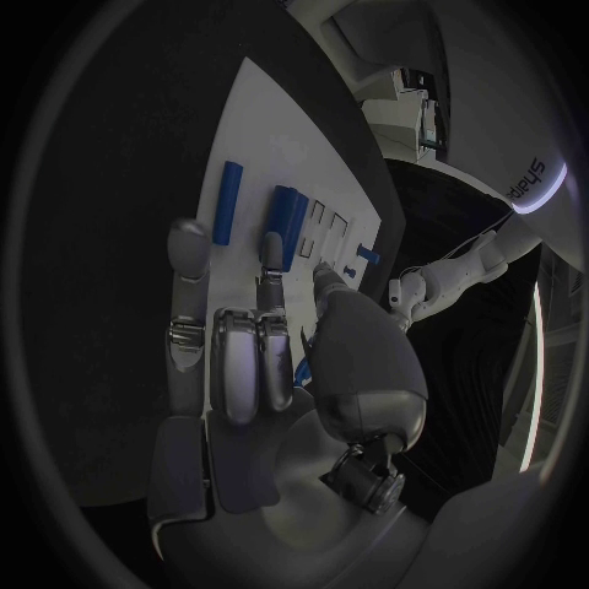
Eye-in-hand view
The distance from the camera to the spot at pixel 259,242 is 0.159 meters.
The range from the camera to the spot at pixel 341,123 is 0.169 meters.
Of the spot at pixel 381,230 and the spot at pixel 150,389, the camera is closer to the spot at pixel 150,389.
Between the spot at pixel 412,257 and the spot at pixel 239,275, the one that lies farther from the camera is the spot at pixel 412,257.
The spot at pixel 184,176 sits 0.094 meters from the camera.
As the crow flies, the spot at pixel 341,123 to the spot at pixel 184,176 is 0.199 meters.
